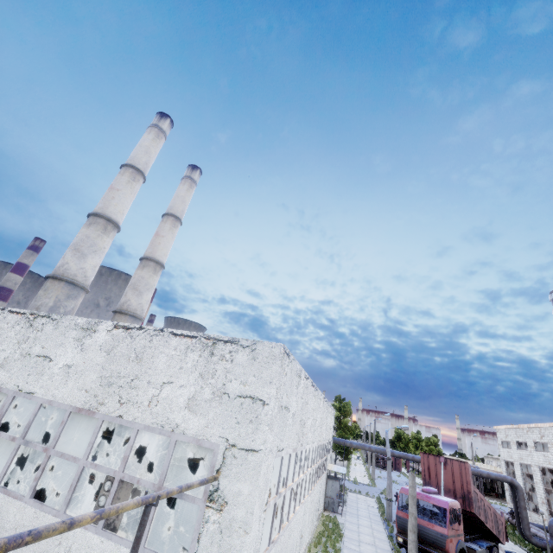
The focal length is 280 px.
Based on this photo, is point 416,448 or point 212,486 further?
point 416,448

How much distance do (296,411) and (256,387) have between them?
3596mm

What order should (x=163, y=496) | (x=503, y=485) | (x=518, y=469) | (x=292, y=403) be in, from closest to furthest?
1. (x=163, y=496)
2. (x=292, y=403)
3. (x=518, y=469)
4. (x=503, y=485)

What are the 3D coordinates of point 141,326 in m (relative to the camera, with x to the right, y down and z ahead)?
(-4.67, 1.72, 9.55)

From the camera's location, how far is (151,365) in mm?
8734

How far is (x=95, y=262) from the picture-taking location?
22.8 meters

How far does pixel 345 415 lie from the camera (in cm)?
3472

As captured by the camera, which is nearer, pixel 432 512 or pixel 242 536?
pixel 242 536

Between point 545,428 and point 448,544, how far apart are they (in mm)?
28783

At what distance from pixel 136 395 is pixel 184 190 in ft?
100

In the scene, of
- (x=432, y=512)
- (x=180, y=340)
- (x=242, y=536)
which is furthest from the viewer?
(x=432, y=512)

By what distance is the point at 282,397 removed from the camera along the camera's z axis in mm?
8156

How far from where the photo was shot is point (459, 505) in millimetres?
16375

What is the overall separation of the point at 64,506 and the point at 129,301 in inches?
867

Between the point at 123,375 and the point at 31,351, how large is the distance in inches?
172

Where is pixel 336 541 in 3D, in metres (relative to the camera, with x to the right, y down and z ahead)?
(3.71, 16.37, 17.09)

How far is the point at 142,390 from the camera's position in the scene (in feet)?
27.5

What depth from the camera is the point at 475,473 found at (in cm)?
2570

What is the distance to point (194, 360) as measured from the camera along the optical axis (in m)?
8.46

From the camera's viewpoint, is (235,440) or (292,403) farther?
(292,403)

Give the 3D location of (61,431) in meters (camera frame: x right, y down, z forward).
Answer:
(-6.56, 4.74, 8.45)

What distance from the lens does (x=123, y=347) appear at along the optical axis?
30.5 ft

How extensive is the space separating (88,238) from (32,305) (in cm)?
623
